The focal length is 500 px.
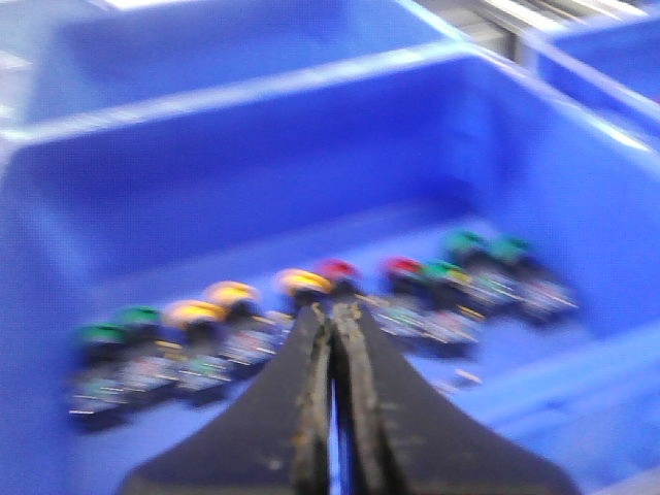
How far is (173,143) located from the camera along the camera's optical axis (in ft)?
1.408

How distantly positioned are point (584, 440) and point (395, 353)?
0.210 metres

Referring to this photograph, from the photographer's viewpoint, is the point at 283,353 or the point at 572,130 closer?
the point at 283,353

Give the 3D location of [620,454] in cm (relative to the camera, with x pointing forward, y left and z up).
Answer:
(27.8, -15.8, -12.6)

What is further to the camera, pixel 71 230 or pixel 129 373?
pixel 71 230

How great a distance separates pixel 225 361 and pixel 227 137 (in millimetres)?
188

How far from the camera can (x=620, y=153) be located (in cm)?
33.1

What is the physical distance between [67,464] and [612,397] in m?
0.331

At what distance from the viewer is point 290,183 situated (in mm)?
490

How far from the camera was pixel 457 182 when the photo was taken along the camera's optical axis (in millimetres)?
552

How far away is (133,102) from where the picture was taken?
714 mm

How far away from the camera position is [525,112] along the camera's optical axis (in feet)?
1.370

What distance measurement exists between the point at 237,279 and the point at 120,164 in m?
0.151

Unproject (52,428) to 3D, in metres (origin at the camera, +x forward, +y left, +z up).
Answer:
(0.335, 0.183, -0.134)

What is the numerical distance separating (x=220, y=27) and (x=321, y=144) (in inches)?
12.86

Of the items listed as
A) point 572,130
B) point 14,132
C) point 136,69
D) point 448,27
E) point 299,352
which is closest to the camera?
point 299,352

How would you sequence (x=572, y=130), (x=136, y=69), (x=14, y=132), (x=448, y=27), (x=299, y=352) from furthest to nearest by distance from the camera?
(x=136, y=69), (x=448, y=27), (x=14, y=132), (x=572, y=130), (x=299, y=352)

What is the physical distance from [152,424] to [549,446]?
0.278m

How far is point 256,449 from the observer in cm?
6.3

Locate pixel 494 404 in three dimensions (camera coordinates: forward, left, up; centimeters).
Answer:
(21.2, -6.8, -7.5)

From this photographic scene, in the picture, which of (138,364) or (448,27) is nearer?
(138,364)

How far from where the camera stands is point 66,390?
37.4 centimetres

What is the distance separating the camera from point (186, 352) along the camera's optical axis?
0.397 meters
